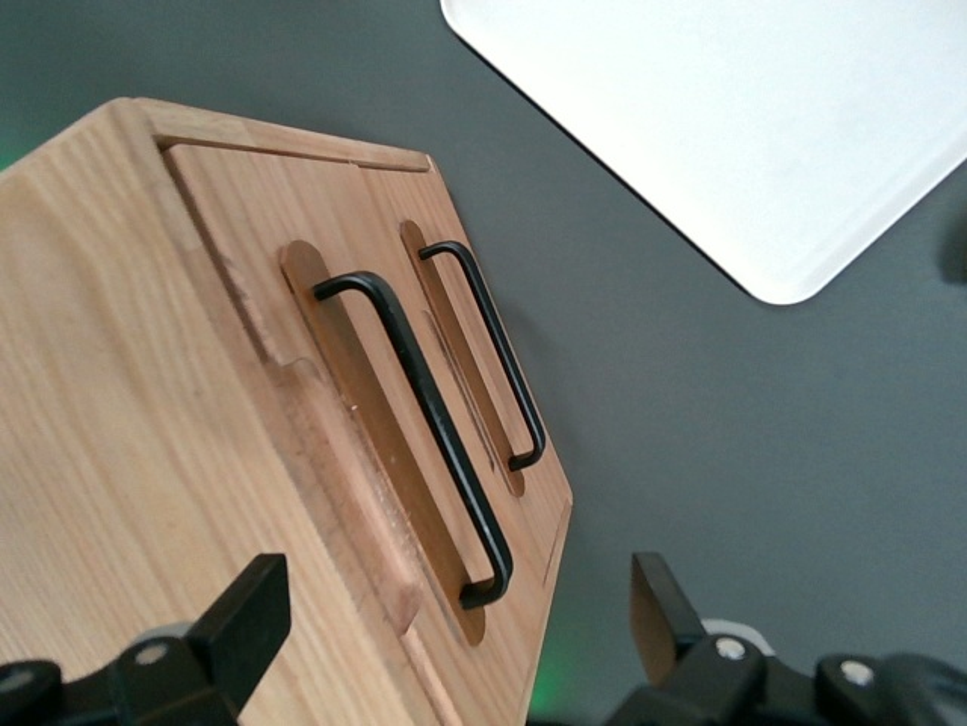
[request] Work out how much the end effector should move sideways and vertically to point at the black handle at pixel 478,593.
[reply] right by 0 centimeters, then down by 7 centimeters
[request] Measured only along the gripper's pointing direction, how far away from the fingertips is the black handle at pixel 478,593?
[reply] 11 centimeters
